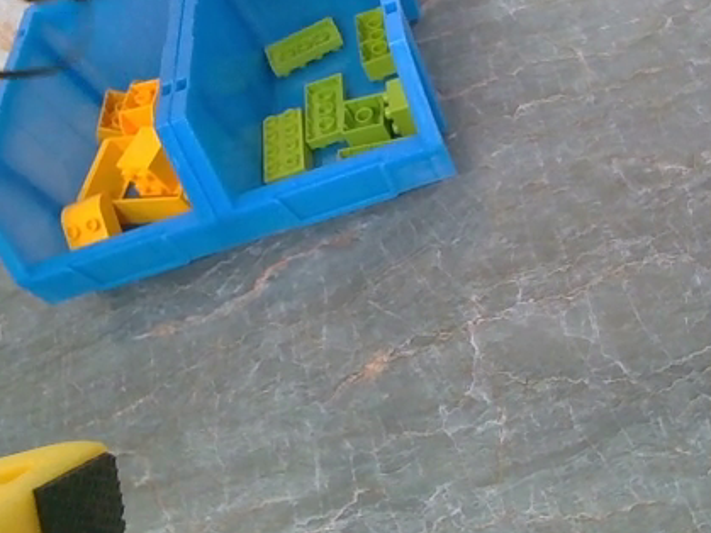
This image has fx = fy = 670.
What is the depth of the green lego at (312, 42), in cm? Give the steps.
Physical size ≈ 6.5 cm
Endpoints: (270, 64), (338, 30)
Size in pixels = √((338 − 270)² + (64 − 30)²) = 76 px
Depth = focal length × physical size ÷ size in pixels = 670 × 6.5 ÷ 76 = 57.3 cm
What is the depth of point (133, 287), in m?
0.488
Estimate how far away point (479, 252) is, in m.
0.421
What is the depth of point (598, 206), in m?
0.414
